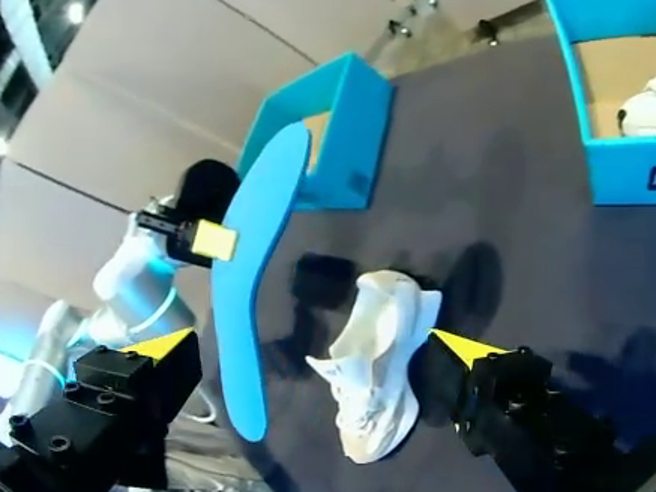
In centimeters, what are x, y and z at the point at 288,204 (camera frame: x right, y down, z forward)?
(-2.5, -2.6, 19.7)

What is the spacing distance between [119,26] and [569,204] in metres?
2.140

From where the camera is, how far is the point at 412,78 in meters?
0.614

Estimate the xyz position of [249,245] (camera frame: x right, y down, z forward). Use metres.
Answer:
(-0.052, 0.000, 0.209)

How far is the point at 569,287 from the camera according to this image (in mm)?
299

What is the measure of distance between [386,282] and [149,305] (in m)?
0.332

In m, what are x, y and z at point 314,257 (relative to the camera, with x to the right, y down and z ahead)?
(-0.029, 0.024, 0.677)

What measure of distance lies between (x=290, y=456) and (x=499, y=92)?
78.6 cm

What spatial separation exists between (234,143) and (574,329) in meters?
2.042

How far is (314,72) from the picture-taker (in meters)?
0.652

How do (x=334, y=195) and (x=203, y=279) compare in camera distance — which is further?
(x=203, y=279)

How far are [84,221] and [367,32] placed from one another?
2269 millimetres

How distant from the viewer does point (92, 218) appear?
1.329 metres

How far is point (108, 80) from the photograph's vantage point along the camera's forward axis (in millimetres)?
1327

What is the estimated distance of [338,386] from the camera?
0.387 m

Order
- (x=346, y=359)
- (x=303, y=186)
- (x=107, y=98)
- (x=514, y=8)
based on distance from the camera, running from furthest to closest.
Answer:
(x=107, y=98) → (x=514, y=8) → (x=303, y=186) → (x=346, y=359)

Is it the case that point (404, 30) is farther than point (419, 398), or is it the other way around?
point (404, 30)

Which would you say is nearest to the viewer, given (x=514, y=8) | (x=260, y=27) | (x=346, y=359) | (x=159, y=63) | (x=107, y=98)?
(x=346, y=359)

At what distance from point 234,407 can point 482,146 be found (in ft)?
1.602

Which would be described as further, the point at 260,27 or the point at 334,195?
the point at 260,27

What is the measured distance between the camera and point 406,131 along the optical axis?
0.584 m

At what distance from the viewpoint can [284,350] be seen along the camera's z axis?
65.7 centimetres

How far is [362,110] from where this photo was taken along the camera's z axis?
58.0 centimetres
